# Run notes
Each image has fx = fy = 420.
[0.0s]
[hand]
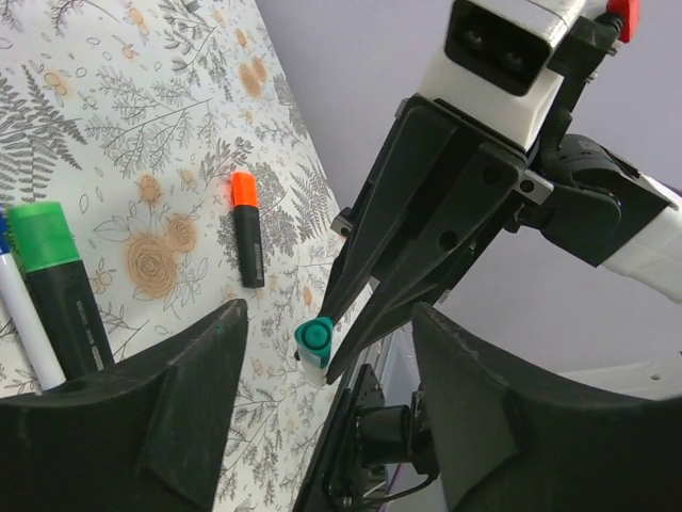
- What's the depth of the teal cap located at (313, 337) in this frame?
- Its depth is about 13.1 cm.
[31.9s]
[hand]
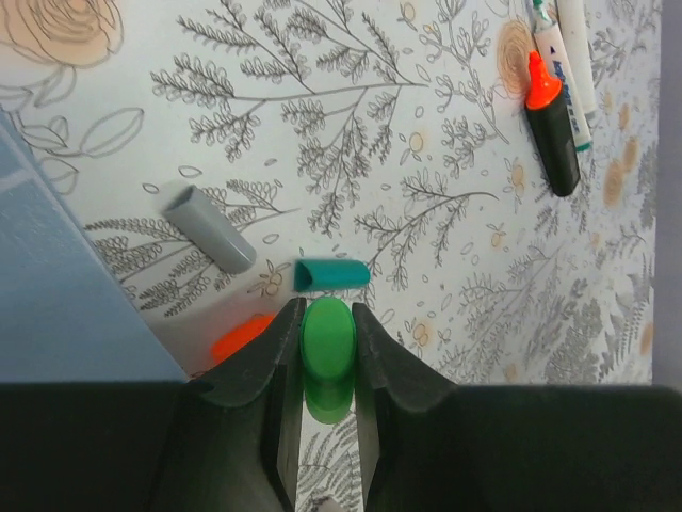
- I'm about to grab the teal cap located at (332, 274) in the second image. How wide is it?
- Just about 1.3 cm.
